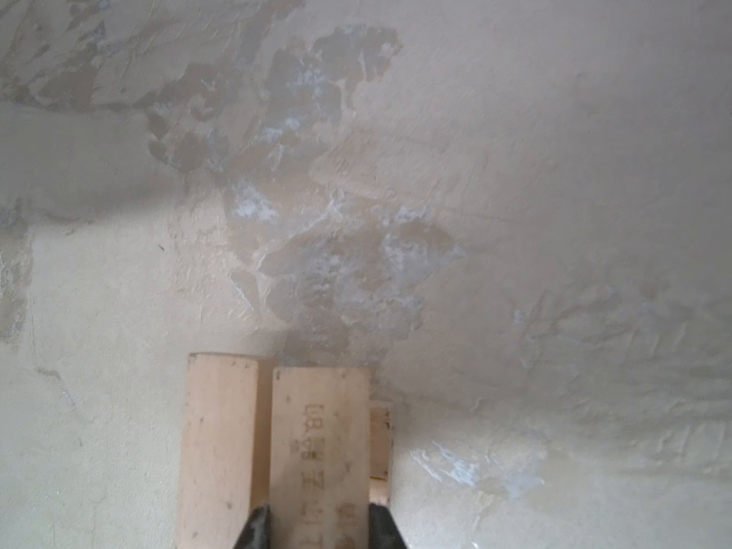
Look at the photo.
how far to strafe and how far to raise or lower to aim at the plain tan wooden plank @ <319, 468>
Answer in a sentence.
To aim the arm at the plain tan wooden plank @ <319, 468>, jog it 0.1 centimetres right and 1.7 centimetres up.
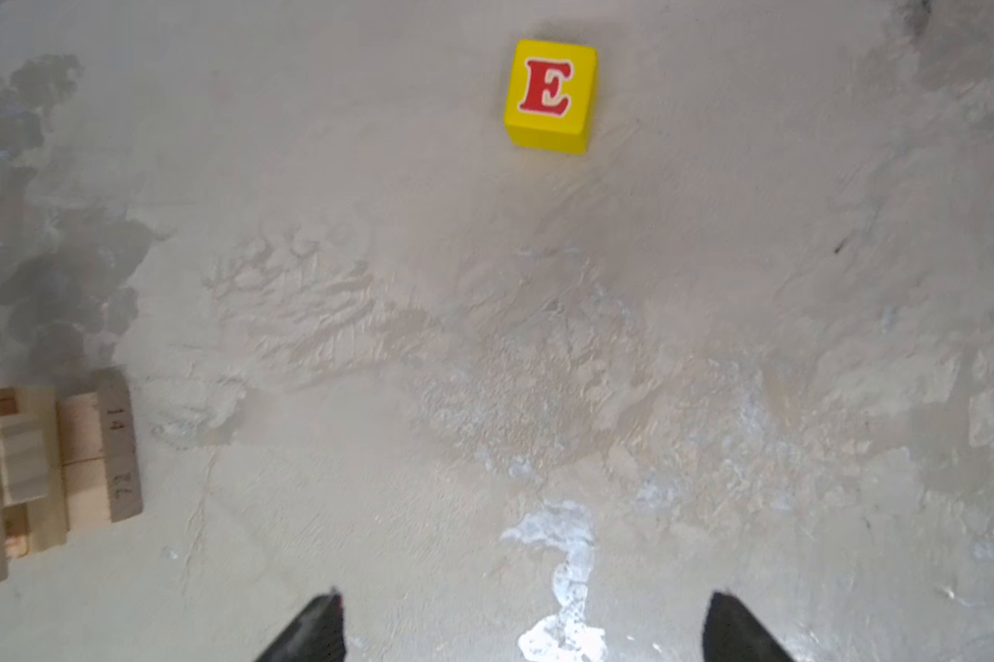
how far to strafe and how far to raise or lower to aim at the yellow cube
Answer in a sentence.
To aim the arm at the yellow cube, jog it 1.2 centimetres right and 7.5 centimetres up.
